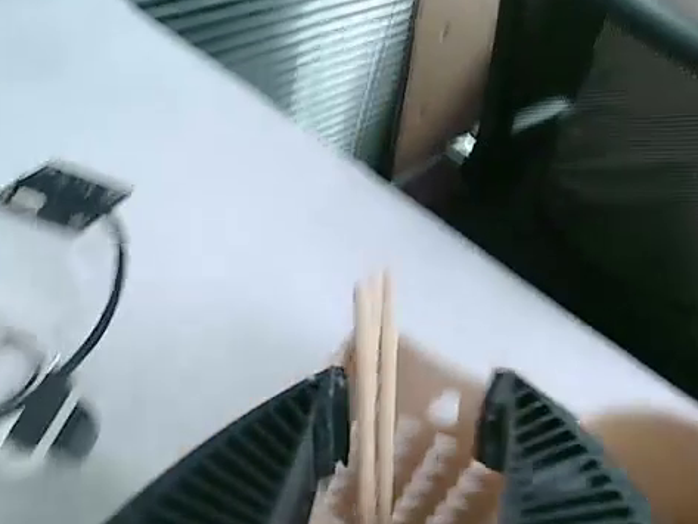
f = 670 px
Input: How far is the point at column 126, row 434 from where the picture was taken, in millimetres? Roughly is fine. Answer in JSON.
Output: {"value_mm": 367}
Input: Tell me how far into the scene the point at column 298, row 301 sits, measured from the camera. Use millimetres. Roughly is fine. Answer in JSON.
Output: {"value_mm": 453}
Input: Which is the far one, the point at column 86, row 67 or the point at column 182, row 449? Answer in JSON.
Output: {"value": "point at column 86, row 67"}
